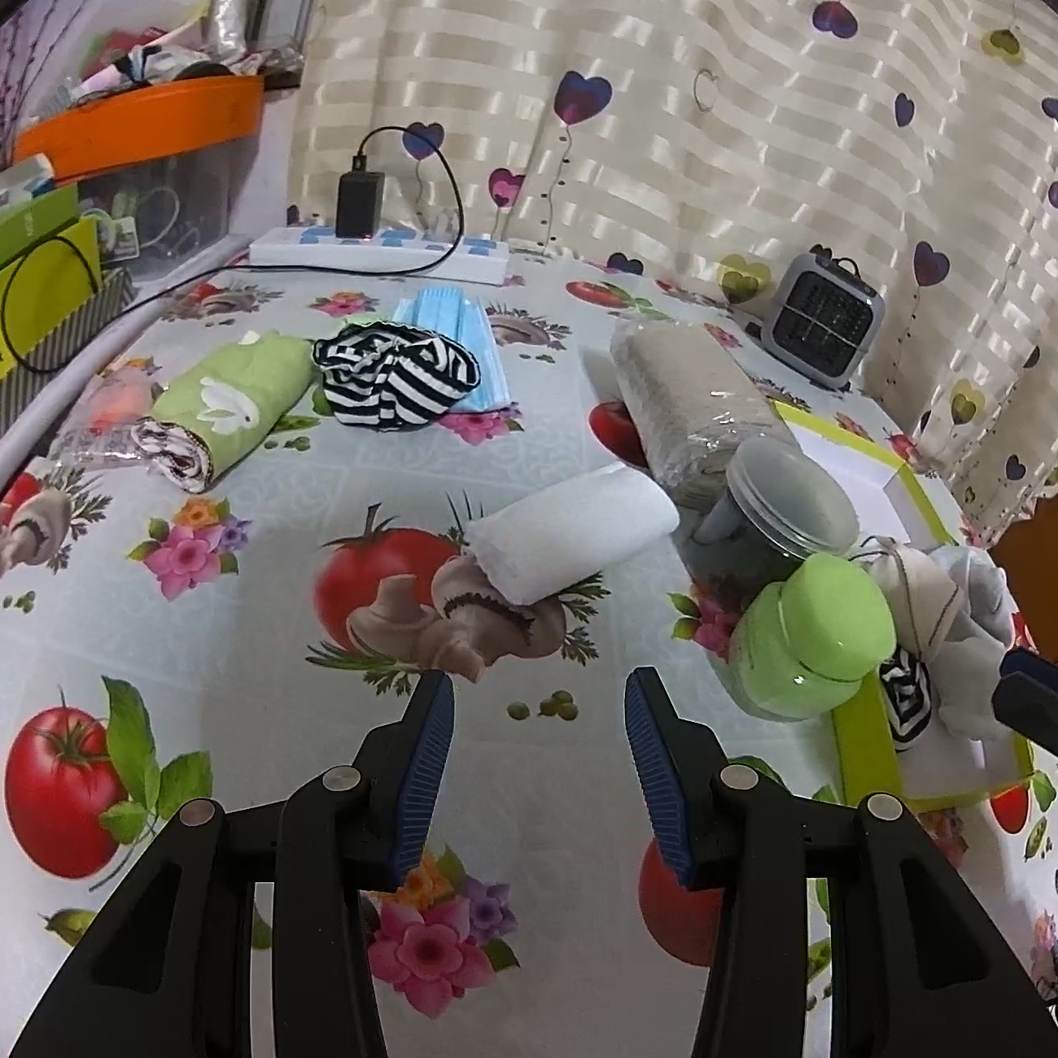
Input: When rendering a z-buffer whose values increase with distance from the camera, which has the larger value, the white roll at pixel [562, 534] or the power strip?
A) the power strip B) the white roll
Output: A
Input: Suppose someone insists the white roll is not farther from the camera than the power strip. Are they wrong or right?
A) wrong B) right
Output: B
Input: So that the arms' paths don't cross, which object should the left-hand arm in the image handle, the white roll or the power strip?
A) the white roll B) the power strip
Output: B
